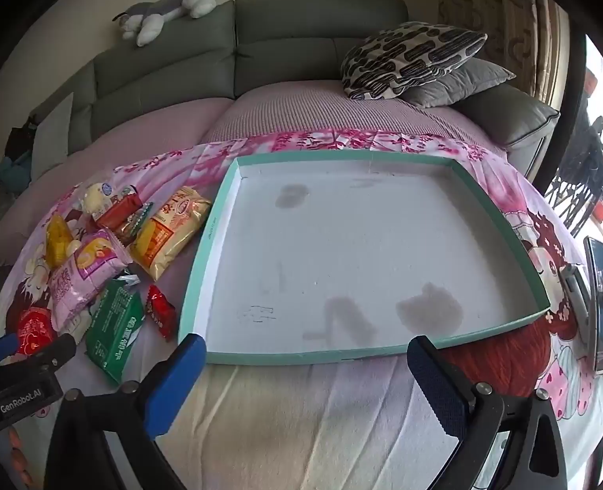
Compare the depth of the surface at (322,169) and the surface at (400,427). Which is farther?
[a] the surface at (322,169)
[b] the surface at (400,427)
[a] the surface at (322,169)

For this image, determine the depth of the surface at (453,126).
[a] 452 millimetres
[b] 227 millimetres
[a] 452 millimetres

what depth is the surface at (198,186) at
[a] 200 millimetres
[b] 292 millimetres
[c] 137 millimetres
[b] 292 millimetres

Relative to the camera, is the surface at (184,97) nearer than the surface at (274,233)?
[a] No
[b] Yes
[a] No

